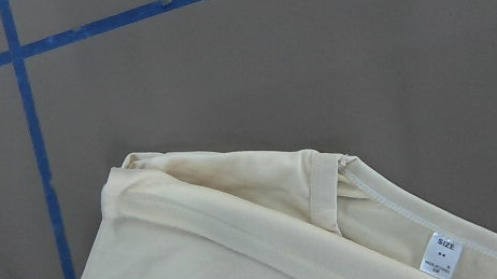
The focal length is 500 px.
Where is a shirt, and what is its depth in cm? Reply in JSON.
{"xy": [245, 240], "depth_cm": 35.1}
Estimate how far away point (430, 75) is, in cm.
33.0
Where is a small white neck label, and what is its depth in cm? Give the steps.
Position in the image: (441, 256)
Opposite edges: (433, 276), (449, 237)
Span in the image = √((449 - 433)² + (276 - 237)²) = 42 px
Actual span ≈ 2.8 cm
Depth = focal length · actual span / span in the image = 500 · 2.8 / 42 = 33.3 cm
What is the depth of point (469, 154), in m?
0.33
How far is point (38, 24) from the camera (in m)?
0.38
